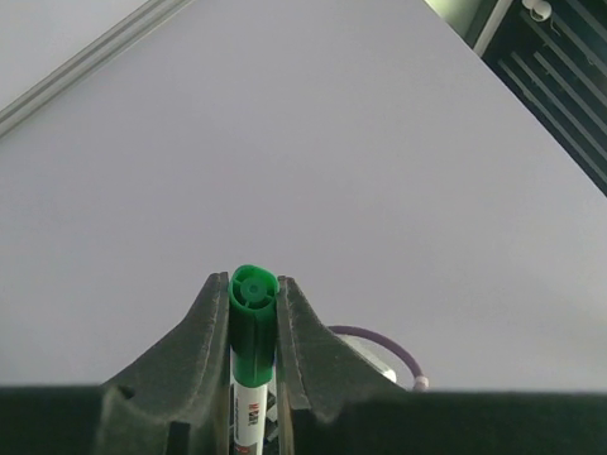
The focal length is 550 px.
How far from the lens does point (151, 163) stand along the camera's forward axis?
35.30 inches

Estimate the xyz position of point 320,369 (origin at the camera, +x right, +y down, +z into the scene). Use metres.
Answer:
(0.003, 0.022, 0.086)

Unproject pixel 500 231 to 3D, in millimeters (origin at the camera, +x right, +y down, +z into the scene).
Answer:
(295, 6, 842)

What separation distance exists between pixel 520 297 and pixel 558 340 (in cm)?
7.8

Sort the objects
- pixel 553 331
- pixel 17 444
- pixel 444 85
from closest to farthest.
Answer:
pixel 17 444, pixel 553 331, pixel 444 85

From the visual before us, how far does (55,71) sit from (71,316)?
0.423 meters

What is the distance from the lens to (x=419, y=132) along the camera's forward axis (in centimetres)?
87.6

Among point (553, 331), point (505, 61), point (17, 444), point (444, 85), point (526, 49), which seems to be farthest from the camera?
point (505, 61)

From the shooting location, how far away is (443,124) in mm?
875

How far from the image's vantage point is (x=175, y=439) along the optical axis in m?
0.047

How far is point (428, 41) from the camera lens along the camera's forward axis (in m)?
0.902

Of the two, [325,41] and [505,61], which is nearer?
[325,41]

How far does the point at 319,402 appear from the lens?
0.071 meters

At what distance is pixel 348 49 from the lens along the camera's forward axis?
35.80 inches

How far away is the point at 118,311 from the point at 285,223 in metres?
0.303

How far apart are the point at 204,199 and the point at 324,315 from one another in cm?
26.8

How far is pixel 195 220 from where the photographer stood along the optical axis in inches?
34.48

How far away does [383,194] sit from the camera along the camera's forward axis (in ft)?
2.833

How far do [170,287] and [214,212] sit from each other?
0.456 feet

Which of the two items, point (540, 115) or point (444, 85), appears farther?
point (540, 115)

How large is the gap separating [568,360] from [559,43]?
2208 millimetres

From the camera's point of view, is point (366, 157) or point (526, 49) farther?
point (526, 49)

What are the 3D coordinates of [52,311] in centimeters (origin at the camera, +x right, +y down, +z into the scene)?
(-41.1, 13.8, 86.2)
